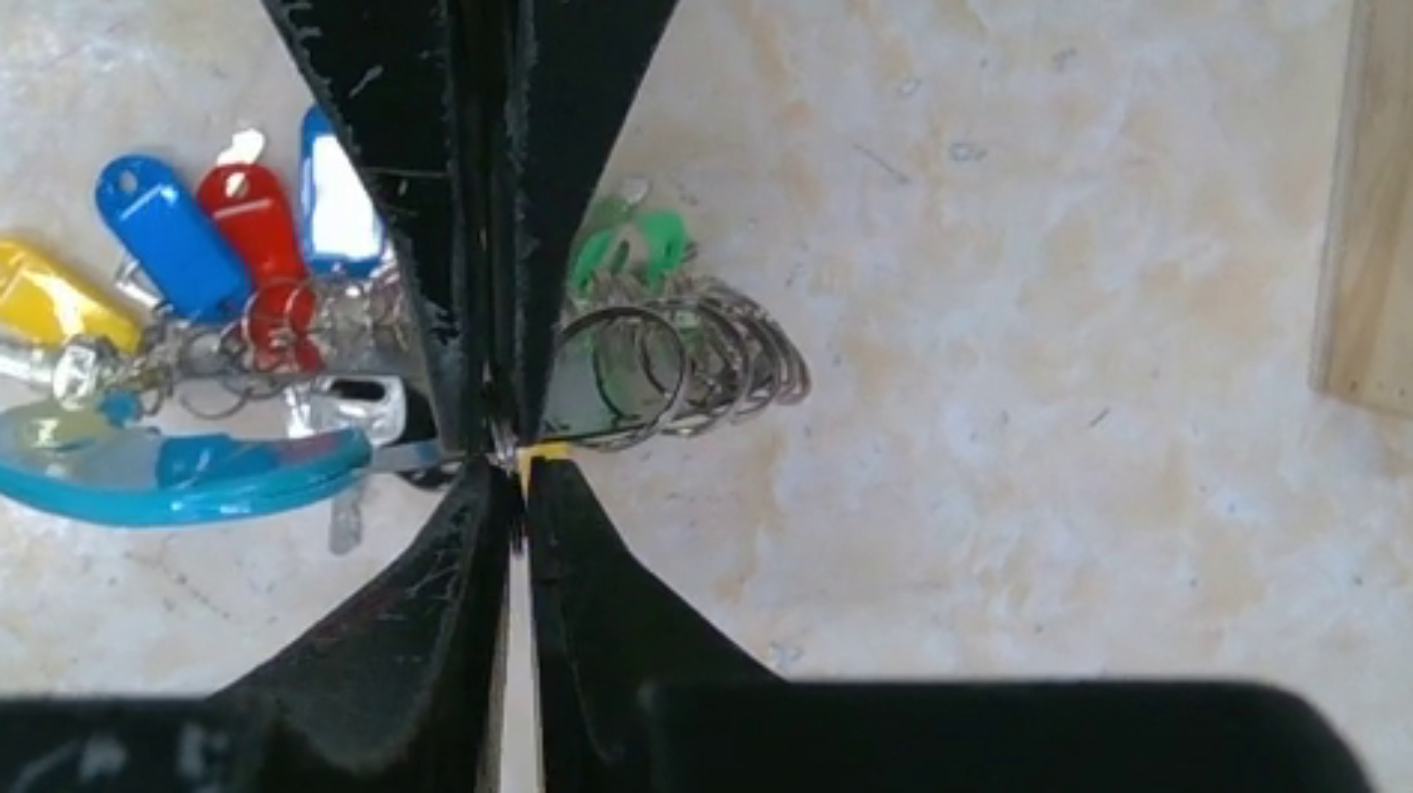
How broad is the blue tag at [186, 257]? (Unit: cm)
2.0 centimeters, roughly.

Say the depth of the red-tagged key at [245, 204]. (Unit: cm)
29.4 centimeters.

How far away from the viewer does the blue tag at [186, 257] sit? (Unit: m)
The blue tag at [186, 257] sits about 0.292 meters away.

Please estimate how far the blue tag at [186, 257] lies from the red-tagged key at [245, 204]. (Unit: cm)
They're about 2.0 centimeters apart.

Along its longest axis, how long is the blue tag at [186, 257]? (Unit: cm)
It's about 4.8 centimeters long.

